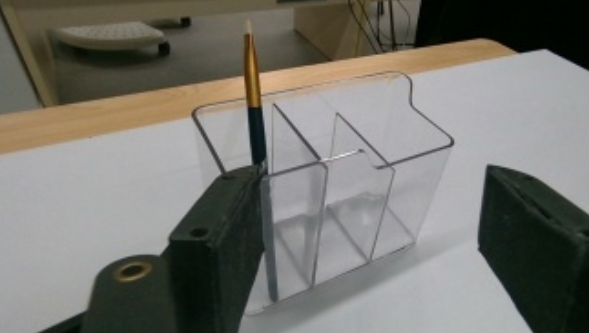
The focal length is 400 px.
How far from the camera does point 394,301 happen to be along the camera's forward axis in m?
0.23

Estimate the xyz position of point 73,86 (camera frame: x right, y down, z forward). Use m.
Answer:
(-0.813, -0.297, 1.547)

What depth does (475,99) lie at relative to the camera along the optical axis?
42.6 cm

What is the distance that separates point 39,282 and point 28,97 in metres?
1.23

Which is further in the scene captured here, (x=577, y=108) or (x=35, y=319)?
(x=577, y=108)

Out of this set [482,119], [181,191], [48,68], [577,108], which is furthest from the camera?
[48,68]

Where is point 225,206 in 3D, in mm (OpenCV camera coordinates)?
(-14, 8, 82)

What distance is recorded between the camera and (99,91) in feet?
5.01

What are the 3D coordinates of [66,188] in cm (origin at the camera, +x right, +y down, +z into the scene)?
(-16.0, 1.6, 29.5)

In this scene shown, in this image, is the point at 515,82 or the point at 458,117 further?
the point at 515,82

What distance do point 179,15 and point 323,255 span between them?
4.241 feet

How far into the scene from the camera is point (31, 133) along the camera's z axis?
37.4 cm

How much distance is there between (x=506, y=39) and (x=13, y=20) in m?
1.58

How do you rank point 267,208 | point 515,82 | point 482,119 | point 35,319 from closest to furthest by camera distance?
1. point 267,208
2. point 35,319
3. point 482,119
4. point 515,82

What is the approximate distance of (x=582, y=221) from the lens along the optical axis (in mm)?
68

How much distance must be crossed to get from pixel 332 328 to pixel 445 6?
4.601 ft

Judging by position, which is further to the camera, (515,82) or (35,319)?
(515,82)

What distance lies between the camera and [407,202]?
0.22 metres

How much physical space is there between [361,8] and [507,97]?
1.29 meters

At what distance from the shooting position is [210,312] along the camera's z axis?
72mm

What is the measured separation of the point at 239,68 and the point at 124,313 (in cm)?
174.3

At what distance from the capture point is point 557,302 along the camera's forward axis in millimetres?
68

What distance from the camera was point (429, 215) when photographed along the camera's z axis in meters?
0.28
